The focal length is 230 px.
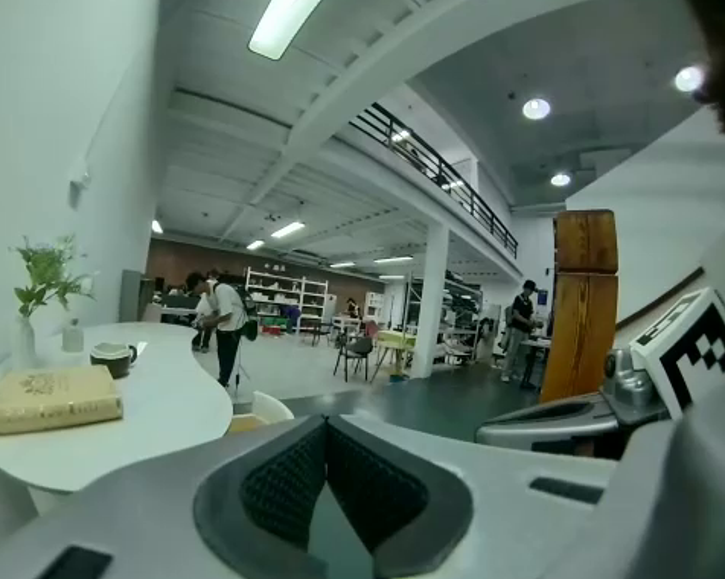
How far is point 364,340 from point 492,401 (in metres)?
2.050

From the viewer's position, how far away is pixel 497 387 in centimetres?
327.9

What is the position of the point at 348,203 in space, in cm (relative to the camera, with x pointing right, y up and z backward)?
(-20.5, 138.0, -357.7)

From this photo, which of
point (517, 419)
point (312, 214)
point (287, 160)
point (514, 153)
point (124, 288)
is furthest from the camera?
point (514, 153)

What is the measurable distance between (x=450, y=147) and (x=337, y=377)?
18.409 feet

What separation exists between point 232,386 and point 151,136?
2759 mm

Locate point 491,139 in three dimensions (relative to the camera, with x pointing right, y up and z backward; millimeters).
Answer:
(3055, 3434, -4621)

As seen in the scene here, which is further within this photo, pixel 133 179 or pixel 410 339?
pixel 410 339

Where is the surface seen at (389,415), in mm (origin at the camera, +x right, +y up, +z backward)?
(278, -1163, -1982)

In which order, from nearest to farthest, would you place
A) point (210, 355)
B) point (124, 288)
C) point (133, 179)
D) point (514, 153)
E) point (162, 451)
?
point (162, 451) < point (133, 179) < point (124, 288) < point (210, 355) < point (514, 153)

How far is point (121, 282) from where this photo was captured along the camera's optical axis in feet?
3.501

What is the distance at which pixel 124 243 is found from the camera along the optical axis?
1.035 m

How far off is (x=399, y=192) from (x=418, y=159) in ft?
3.639

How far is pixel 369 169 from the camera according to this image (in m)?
2.432

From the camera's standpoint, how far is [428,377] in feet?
11.349

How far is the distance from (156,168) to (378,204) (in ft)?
9.697

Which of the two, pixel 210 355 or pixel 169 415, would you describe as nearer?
pixel 169 415

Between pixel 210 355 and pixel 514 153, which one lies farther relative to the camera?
pixel 514 153

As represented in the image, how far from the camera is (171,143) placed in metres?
1.717

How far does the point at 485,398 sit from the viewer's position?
2769 millimetres

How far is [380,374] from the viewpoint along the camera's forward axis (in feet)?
13.272

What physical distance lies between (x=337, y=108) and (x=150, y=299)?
2356 mm

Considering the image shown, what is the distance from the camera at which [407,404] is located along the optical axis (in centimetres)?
229.5
